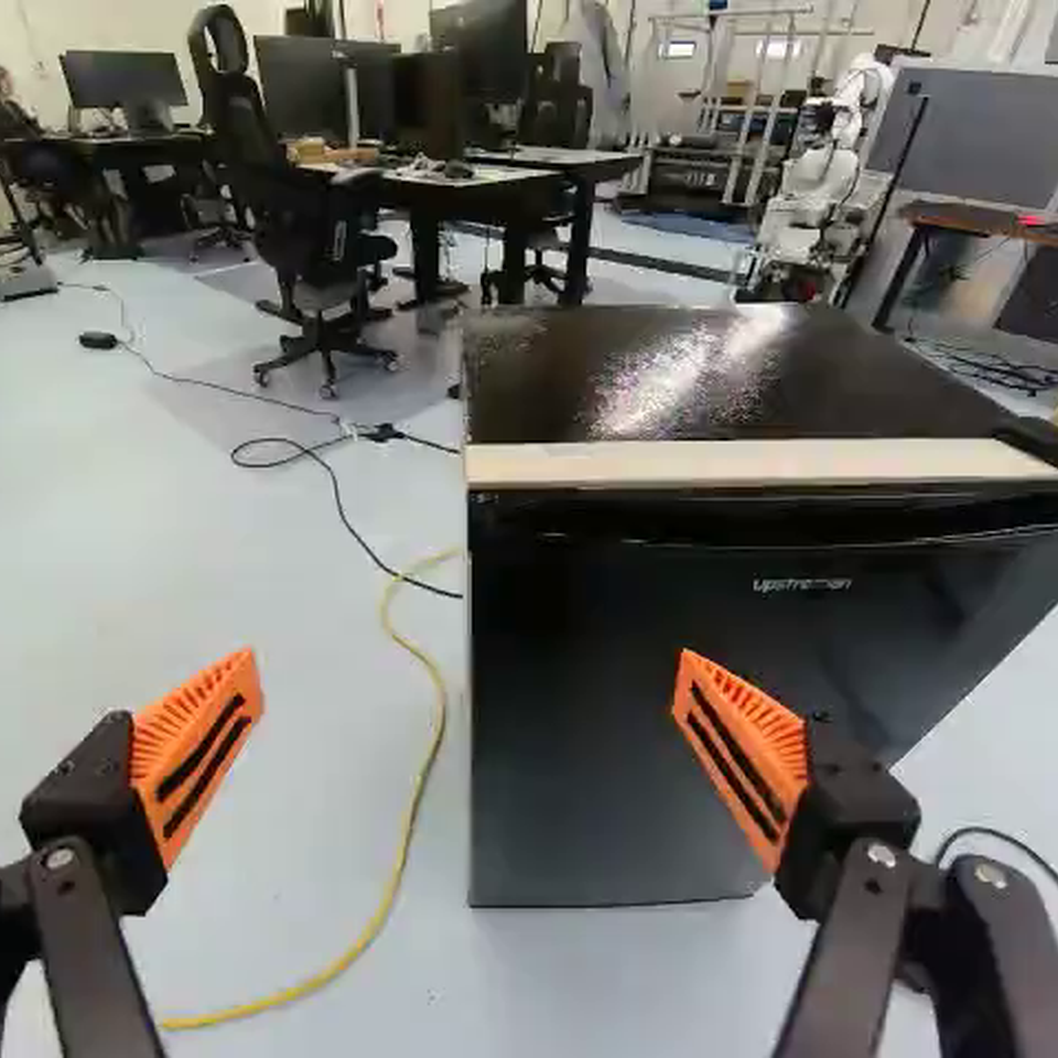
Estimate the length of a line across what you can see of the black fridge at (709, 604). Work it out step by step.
Real size ≈ 45.9 cm
Edges: (471, 607), (1057, 600)
Size in the image = √((1057 - 471)² + (607 - 600)²) = 586 px
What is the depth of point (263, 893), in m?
0.845
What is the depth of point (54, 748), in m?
1.042
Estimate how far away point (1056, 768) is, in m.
1.025
